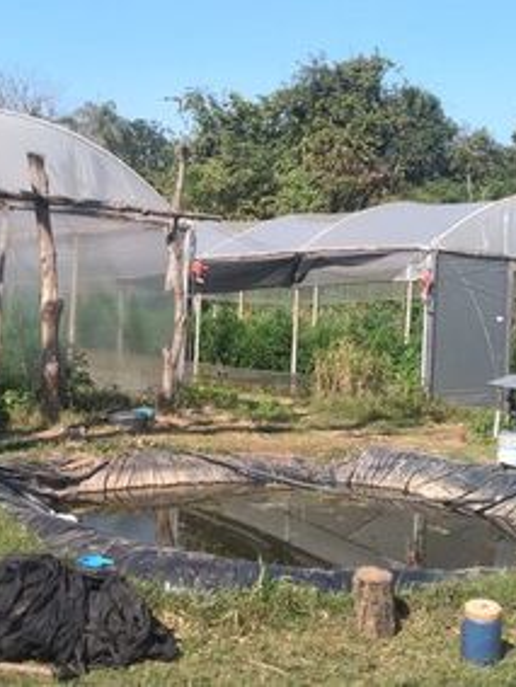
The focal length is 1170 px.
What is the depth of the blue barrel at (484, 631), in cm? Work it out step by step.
Edge pixels: (481, 597), (481, 665)
Actual size: about 29.4 cm
Size in pixels = 665 - 597 = 68 px
Distance from the camera = focal length * actual size / size in pixels = 1170 * 29.4 / 68 = 505.9 cm
